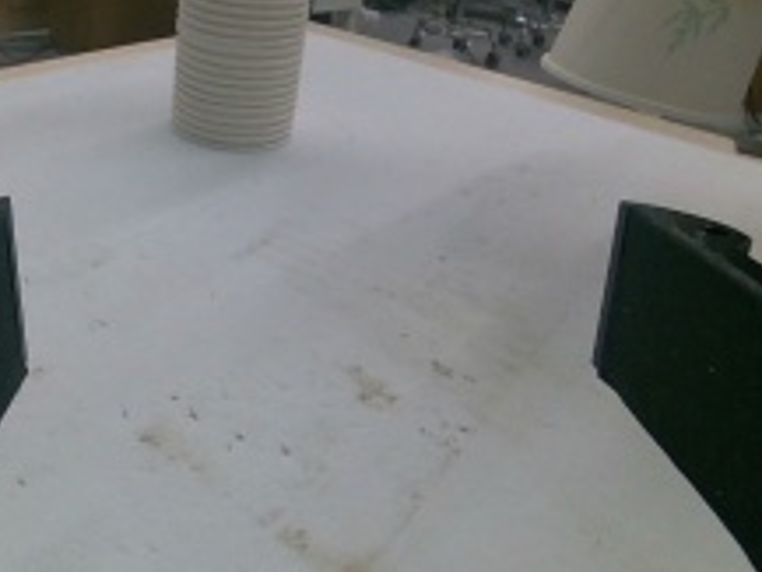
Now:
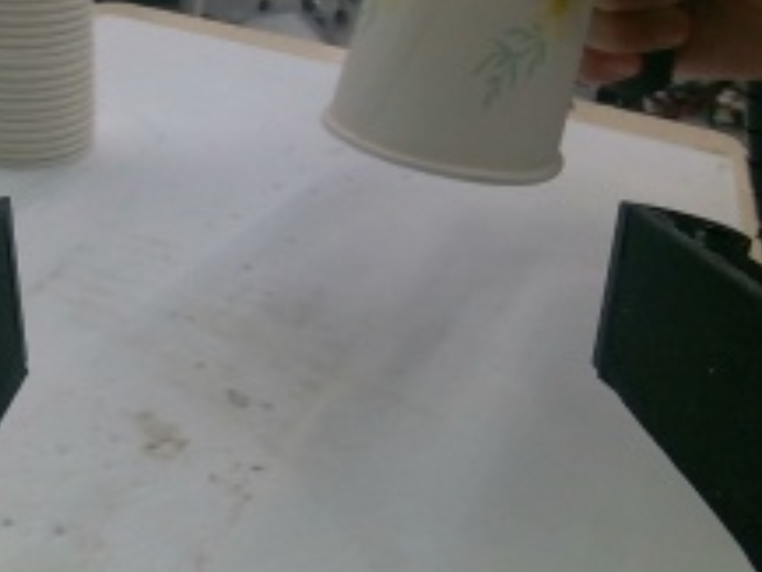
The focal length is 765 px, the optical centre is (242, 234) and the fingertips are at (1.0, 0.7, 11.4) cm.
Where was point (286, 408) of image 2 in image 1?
[487, 383]
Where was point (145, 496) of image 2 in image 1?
[362, 436]
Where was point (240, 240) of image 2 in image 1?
[434, 233]
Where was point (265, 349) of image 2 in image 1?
[463, 330]
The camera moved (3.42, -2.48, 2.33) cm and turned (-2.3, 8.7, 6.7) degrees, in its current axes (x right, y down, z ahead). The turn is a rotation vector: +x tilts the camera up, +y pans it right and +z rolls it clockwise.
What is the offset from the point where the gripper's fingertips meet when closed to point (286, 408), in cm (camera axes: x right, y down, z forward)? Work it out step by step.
In image 1: (487, 383)
Lens distortion: small
Without the rotation = (487, 383) rotated by (2.3, -8.7, -6.7) degrees = (376, 325)
Parallax in x = 376 - 286 = 90 px
Pixels from centre = 376 - 242 = 134 px
Depth = (focal length * move right - pixels from centre * move ahead) / parallax = (765 * 3.42 - 134 * 2.33) / 90 = (2616.3 - 312.22) / 90 = 2304.08 / 90 = 25.6 cm
Right of the camera = (x - centre x) * depth / focal length = (286 - 242) * 25.6 / 765 = 1.5 cm
Down from the camera = (y - centre y) * depth / focal length = (408 - 234) * 25.6 / 765 = 5.8 cm
Offset = (right, down, depth) - fingertips = (1.5, 5.8, 25.6) - (1.0, 0.7, 11.4) = (0.5, 5.1, 14.2) cm
Is that point where the fingertips would close? no
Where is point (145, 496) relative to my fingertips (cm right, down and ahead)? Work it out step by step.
In image 1: (362, 436)
Lens distortion: small
Without the rotation = (362, 436) rotated by (2.3, -8.7, -6.7) degrees = (265, 393)
Parallax in x = 265 - 145 = 120 px
Pixels from centre = 265 - 242 = 23 px
Depth = (focal length * move right - pixels from centre * move ahead) / parallax = (765 * 3.42 - 23 * 2.33) / 120 = (2616.3 - 53.59) / 120 = 2562.71 / 120 = 21.4 cm
Right of the camera = (x - centre x) * depth / focal length = (145 - 242) * 21.4 / 765 = -2.7 cm
Down from the camera = (y - centre y) * depth / focal length = (496 - 234) * 21.4 / 765 = 7.3 cm
Offset = (right, down, depth) - fingertips = (-2.7, 7.3, 21.4) - (1.0, 0.7, 11.4) = (-3.7, 6.6, 10.0) cm
Is that point where the fingertips would close? no
